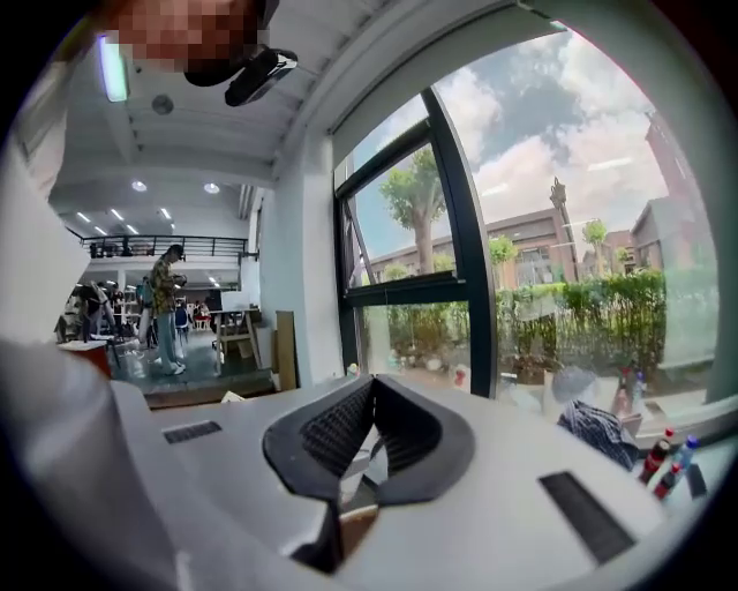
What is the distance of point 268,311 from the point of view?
2.237m

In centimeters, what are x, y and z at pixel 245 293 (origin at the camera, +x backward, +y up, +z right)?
(-204.1, -3.1, -175.0)

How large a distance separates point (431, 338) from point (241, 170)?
268.3 centimetres

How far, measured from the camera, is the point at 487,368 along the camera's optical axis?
1.728 feet

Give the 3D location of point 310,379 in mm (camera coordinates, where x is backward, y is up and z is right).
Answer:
(-1072, -596, -432)

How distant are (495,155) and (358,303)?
1.053m

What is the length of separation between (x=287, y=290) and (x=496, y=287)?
4.714 feet

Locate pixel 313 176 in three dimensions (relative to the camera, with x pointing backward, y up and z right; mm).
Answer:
(-1151, 884, -470)

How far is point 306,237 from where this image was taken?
1098 mm

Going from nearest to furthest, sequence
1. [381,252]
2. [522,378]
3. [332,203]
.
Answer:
[522,378]
[381,252]
[332,203]

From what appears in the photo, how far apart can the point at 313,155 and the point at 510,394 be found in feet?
6.450

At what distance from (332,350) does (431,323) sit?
0.698 meters

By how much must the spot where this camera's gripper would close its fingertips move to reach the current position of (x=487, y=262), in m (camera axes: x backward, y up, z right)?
(-0.435, 0.153, 0.399)

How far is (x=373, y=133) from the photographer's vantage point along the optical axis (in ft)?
3.126

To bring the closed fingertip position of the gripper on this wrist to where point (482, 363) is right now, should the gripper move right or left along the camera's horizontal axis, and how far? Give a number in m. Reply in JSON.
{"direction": "right", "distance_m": 0.393}

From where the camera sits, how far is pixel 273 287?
1.853 meters

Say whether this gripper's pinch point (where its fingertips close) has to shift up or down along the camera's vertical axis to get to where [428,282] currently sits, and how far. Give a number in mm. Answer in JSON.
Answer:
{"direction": "up", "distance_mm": 93}

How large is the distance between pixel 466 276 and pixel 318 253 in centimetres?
93.7

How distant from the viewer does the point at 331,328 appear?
117.1 cm

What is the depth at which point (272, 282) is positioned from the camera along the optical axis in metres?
1.897

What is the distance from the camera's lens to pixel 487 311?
1.765 feet

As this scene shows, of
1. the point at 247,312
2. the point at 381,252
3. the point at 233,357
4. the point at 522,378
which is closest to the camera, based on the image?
the point at 522,378

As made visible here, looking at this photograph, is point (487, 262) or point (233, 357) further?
point (233, 357)

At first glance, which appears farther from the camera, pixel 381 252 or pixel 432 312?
pixel 381 252

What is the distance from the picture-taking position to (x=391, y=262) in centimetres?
100.9

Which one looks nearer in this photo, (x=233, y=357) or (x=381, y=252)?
(x=381, y=252)

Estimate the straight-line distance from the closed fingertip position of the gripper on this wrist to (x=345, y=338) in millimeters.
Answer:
1167
